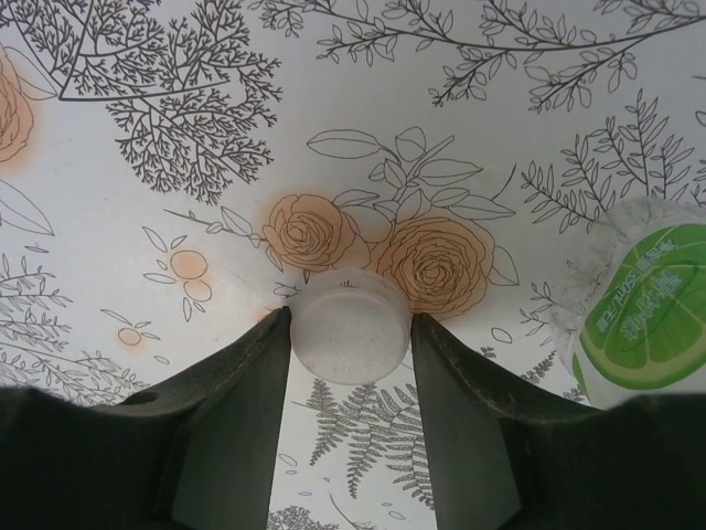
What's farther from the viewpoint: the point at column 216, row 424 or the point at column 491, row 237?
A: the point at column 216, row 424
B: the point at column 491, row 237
B
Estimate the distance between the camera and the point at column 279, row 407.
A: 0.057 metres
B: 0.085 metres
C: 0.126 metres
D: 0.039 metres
C
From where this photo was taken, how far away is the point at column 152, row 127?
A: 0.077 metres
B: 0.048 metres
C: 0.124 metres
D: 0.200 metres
C
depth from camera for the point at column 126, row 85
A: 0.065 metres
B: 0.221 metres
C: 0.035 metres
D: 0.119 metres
D
